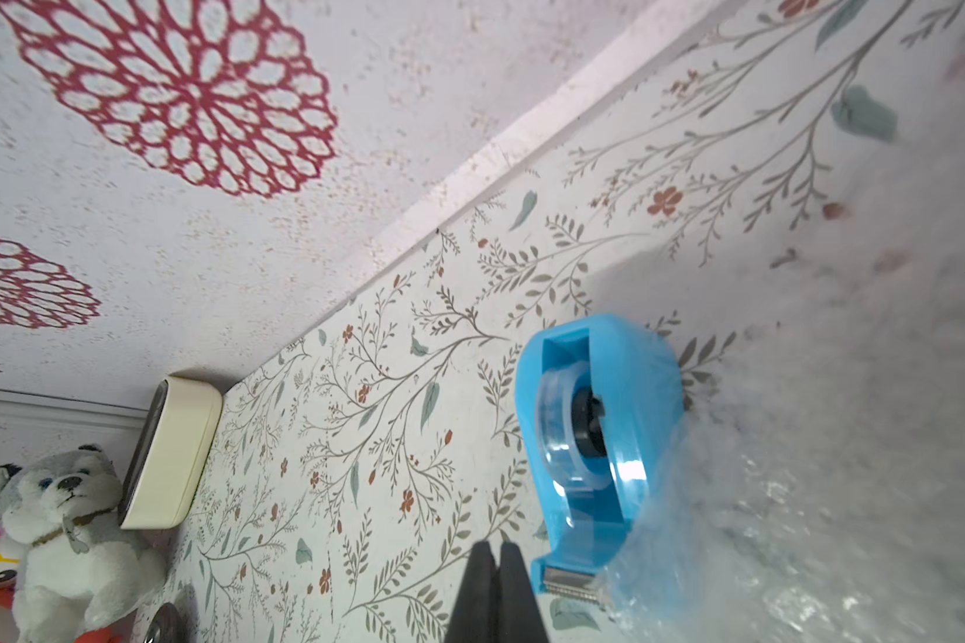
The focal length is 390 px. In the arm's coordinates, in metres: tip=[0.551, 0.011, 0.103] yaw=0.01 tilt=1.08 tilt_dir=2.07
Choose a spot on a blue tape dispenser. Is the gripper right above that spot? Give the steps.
Blue tape dispenser: at (600, 396)
Where the gripper would land: (594, 561)
Error right in the image ≈ 0.010 m
Error up in the image ≈ 0.048 m
Image right, in the arm's axes = (cos(yaw), sin(yaw)) = (cos(0.01), sin(0.01)) = (1.000, 0.010)
Image up, in the arm's axes = (-sin(yaw), cos(yaw)) = (-0.010, 1.000)
Move = error right × image right + error up × image up = 0.010 × (1.000, 0.010) + 0.048 × (-0.010, 1.000) = (0.010, 0.048) m
Goal = tip + move = (0.551, 0.011) + (0.010, 0.048) = (0.561, 0.059) m
Length of the move = √(0.010² + 0.048²) = 0.049 m
Lined up (within 0.02 m)? 0.049 ≥ 0.02, so no
